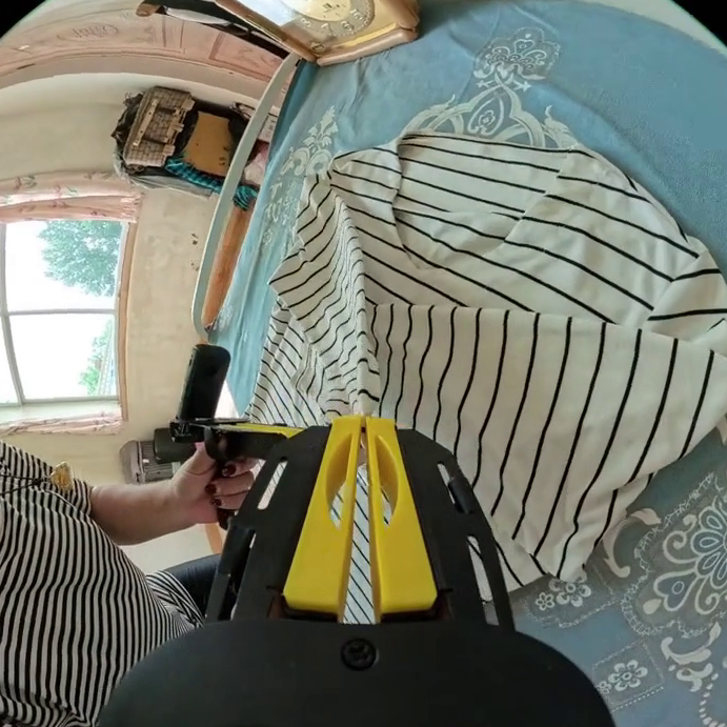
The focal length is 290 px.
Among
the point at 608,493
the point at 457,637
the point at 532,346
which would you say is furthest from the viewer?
the point at 532,346

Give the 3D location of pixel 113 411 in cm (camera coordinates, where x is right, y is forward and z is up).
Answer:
(-271.0, 248.8, -37.0)

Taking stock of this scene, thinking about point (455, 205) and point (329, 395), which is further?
point (329, 395)

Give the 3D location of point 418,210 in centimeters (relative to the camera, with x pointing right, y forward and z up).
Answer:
(5.6, 29.4, 16.3)

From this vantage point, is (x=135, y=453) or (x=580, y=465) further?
(x=135, y=453)

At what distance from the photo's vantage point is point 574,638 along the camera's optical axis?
0.413ft

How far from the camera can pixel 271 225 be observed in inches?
22.86

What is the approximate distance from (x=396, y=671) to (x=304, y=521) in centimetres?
4.4

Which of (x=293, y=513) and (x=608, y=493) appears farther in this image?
(x=608, y=493)

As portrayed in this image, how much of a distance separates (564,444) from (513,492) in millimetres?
54

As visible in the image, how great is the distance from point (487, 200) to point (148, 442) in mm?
3791

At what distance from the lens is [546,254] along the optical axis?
0.629ft

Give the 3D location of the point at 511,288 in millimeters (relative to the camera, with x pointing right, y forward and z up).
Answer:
(115, 215, 63)

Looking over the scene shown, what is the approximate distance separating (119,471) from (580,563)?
160.62 inches

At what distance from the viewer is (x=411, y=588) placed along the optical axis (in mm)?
52

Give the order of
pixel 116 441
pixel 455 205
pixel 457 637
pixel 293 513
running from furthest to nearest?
pixel 116 441
pixel 455 205
pixel 293 513
pixel 457 637

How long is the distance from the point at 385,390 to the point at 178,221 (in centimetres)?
259.5

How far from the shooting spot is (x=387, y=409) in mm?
305

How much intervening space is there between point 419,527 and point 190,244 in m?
2.80

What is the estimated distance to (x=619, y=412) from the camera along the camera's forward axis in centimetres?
14.2

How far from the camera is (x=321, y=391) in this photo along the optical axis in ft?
1.30

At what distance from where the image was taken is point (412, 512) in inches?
2.83

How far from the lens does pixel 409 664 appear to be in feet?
0.11
